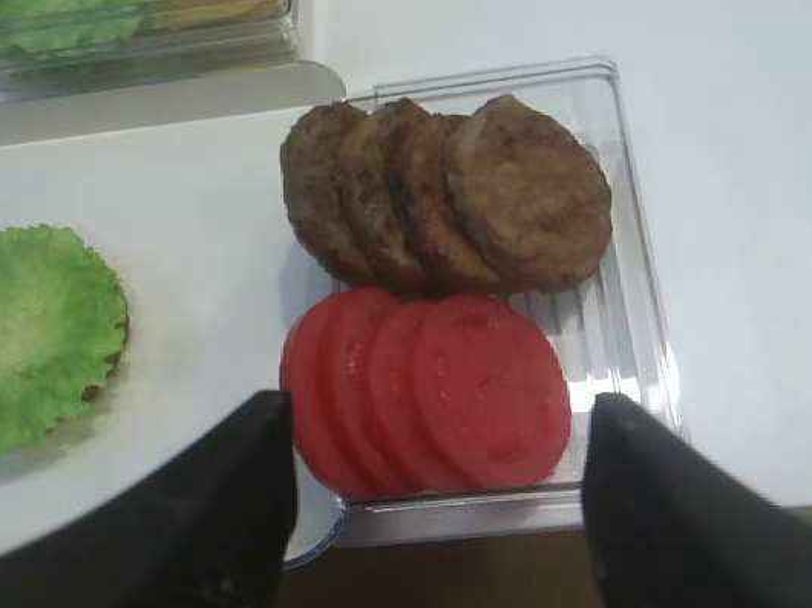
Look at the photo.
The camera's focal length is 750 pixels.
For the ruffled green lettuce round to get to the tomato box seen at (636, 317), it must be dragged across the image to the right.
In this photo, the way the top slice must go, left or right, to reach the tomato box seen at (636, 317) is right.
